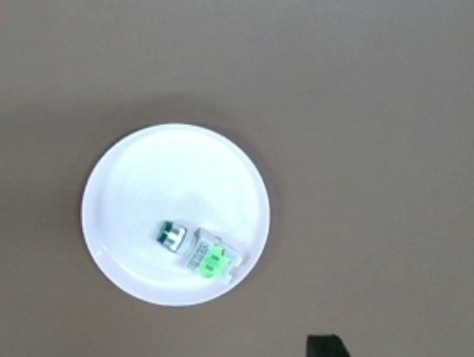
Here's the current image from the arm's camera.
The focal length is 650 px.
What's the pink plate's width? Use a full sentence.
Answer: The pink plate has a width of 0.186 m.
Please report the distance between the lens and the pink plate. Use a full sentence.
Answer: The picture puts the pink plate at a depth of 0.648 m.
